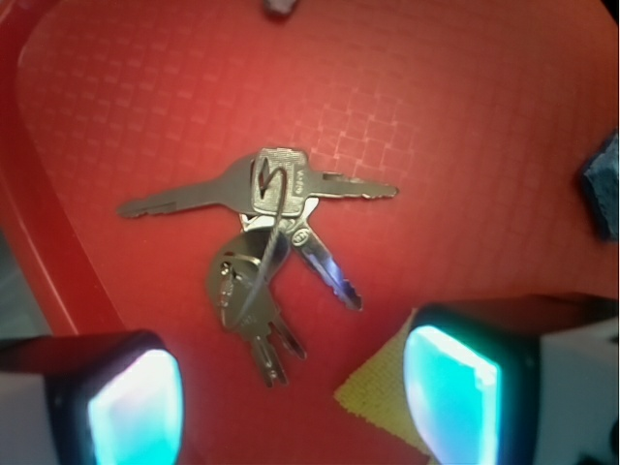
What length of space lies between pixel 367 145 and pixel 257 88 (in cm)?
4.6

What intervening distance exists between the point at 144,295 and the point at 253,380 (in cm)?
5.3

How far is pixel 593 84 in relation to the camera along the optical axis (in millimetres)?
107

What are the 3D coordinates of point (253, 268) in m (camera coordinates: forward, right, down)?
(0.113, -0.015, 0.011)

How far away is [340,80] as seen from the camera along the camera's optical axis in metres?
0.114

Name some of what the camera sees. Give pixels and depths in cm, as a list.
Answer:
- silver keys (266, 248): 11.3 cm

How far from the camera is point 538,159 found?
4.31 inches

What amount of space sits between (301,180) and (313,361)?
0.217 ft

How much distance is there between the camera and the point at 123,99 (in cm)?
12.0

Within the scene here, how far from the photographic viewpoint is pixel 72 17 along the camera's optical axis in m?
0.121

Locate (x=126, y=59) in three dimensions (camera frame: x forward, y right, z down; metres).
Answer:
(0.120, -0.066, -0.070)

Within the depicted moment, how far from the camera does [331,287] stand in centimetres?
11.4

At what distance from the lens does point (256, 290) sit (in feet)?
0.374

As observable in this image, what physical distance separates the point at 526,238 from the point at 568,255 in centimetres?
1.8

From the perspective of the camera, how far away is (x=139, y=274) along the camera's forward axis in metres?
0.122
